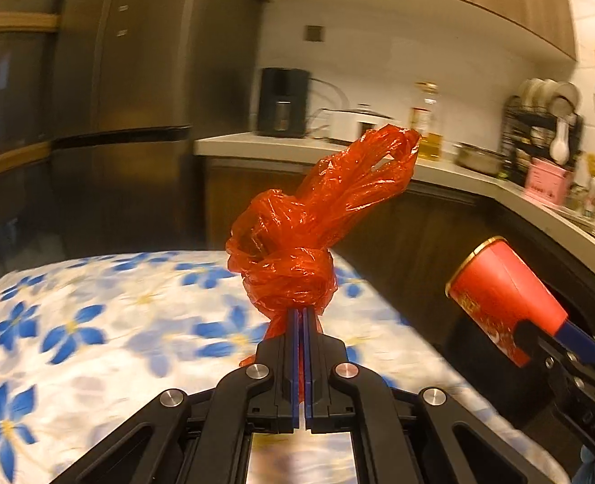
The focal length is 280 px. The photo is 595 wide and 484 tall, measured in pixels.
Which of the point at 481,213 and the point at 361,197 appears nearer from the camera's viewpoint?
the point at 361,197

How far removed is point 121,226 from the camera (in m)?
0.860

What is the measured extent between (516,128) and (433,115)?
1.825ft

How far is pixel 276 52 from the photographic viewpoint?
3.790 feet

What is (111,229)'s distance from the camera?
872mm

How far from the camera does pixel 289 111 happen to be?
103.5cm

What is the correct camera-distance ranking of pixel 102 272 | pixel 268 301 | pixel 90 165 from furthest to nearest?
pixel 90 165, pixel 102 272, pixel 268 301

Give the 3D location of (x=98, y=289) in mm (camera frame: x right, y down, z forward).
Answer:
(-291, 67, 330)

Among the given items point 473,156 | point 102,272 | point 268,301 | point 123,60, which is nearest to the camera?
point 268,301

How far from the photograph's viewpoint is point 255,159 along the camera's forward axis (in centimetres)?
84.5

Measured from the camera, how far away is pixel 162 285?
37.1 cm

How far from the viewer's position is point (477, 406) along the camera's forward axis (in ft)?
0.721

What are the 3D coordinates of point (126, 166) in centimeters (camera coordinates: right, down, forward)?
(-55.3, -24.6, 76.4)

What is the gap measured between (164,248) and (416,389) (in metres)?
0.862

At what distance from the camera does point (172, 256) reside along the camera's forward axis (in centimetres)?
47.5

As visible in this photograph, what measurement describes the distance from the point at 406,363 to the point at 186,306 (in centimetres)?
28.4

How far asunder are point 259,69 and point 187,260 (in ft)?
3.788

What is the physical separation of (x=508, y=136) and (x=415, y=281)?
99.7cm

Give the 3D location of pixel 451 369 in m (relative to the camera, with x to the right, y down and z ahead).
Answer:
(0.190, 0.157, 0.282)

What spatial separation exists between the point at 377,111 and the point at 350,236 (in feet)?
2.346

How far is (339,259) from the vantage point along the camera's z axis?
0.540 metres

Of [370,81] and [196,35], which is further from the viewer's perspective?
[370,81]

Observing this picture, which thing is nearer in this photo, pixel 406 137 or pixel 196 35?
pixel 406 137
